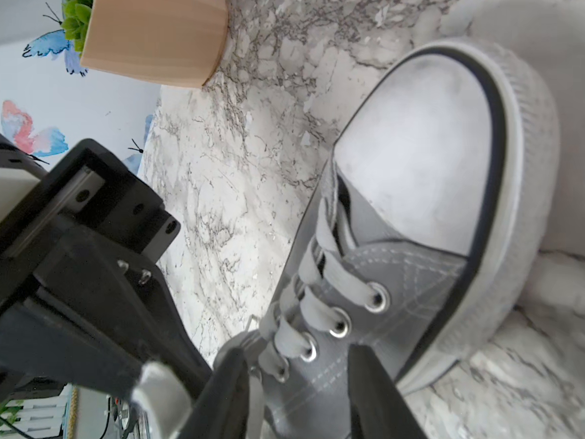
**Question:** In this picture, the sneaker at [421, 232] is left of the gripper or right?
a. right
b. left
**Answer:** a.

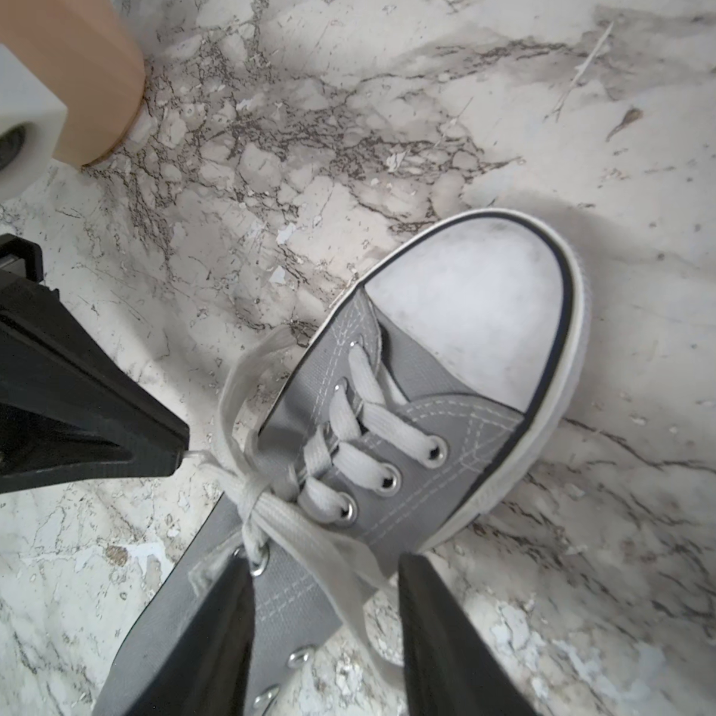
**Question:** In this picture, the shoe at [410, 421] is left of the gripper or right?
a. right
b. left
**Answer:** a.

